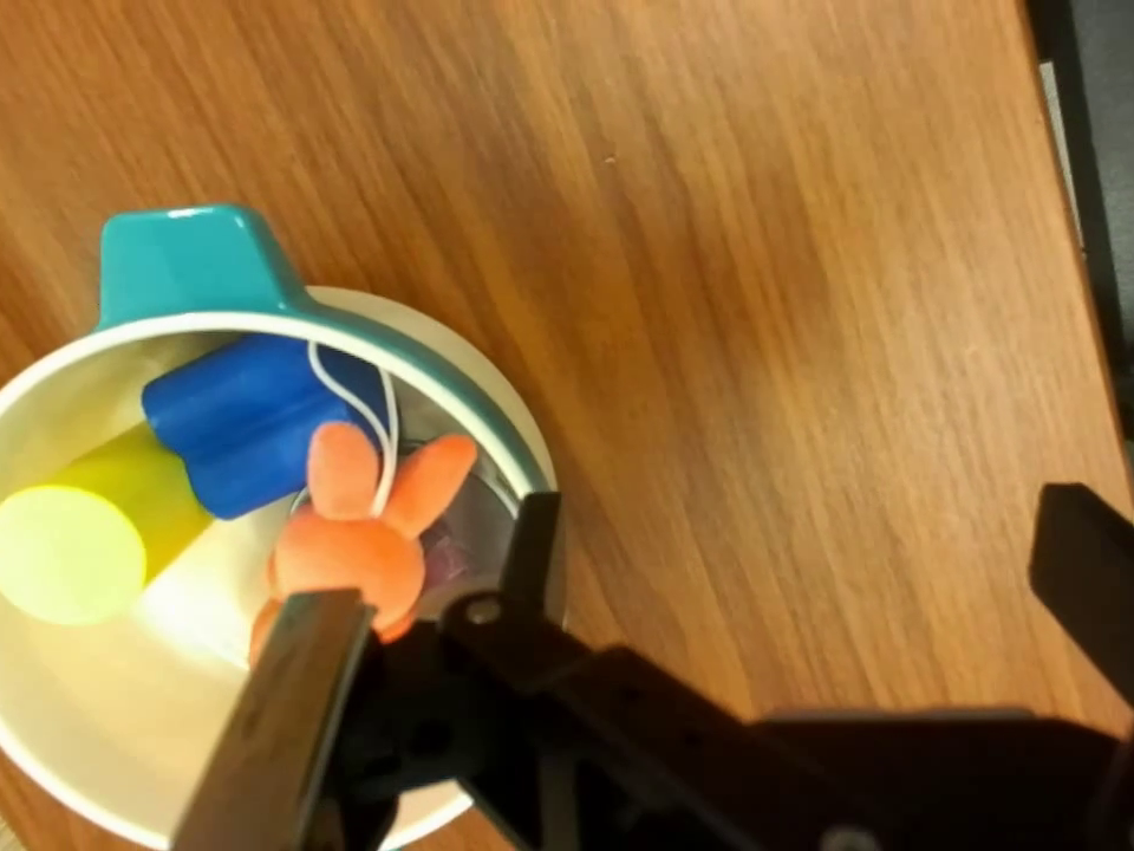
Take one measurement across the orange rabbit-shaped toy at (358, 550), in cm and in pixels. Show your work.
Real span ≈ 3.2 cm
Edge pixels: (288, 524), (424, 574)
Span in the image = √((424 - 288)² + (574 - 524)²) = 145 px
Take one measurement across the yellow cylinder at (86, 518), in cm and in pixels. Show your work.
Real span ≈ 2.9 cm
Edge pixels: (60, 471), (132, 601)
Span in the image = √((132 - 60)² + (601 - 471)²) = 149 px
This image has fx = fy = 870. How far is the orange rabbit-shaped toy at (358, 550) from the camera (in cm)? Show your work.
Depth = focal length · real span / span in the image = 870 · 3.2 / 145 = 19.2 cm
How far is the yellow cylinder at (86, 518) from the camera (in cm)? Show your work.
Depth = focal length · real span / span in the image = 870 · 2.9 / 149 = 16.9 cm
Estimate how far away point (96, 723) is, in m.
0.200
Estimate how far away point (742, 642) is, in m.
0.254
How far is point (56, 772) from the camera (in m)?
0.187
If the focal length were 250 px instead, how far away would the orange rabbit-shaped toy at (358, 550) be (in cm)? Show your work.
Depth = focal length · real span / span in the image = 250 · 3.2 / 145 = 5.5 cm
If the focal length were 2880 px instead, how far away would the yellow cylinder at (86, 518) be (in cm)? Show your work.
Depth = focal length · real span / span in the image = 2880 · 2.9 / 149 = 56.1 cm
